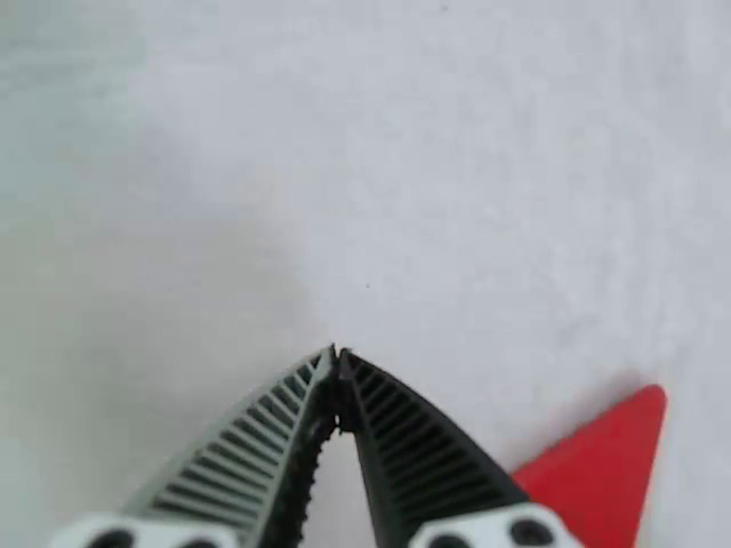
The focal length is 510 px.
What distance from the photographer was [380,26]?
120 mm

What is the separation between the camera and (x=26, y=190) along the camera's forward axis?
147 mm

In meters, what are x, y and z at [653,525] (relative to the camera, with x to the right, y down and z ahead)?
(0.084, 0.074, 0.151)

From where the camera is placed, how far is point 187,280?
14.8cm

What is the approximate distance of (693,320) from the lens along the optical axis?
0.131 meters

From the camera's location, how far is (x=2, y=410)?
17.2 cm

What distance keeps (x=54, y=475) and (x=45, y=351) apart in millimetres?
48

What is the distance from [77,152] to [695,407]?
181 millimetres

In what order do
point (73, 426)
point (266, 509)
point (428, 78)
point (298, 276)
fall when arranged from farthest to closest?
point (73, 426) → point (298, 276) → point (428, 78) → point (266, 509)

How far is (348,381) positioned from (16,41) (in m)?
0.125

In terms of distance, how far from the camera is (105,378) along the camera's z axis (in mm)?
163

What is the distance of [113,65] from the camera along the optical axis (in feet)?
0.438

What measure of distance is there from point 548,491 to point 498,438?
0.069 ft

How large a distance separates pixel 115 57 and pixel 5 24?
3.3 cm

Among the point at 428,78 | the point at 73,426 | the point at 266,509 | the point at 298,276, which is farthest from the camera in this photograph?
the point at 73,426

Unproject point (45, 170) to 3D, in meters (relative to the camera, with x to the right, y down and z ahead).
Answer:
(-0.090, -0.029, 0.145)

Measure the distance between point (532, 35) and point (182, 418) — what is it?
0.145 meters

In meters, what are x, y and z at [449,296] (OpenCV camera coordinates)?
(0.023, 0.006, 0.139)

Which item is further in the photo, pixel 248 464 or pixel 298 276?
pixel 298 276

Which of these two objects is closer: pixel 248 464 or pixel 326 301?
pixel 248 464

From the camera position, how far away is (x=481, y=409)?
0.147 m

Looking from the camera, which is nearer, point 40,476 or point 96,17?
point 96,17

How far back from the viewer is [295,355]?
151 mm
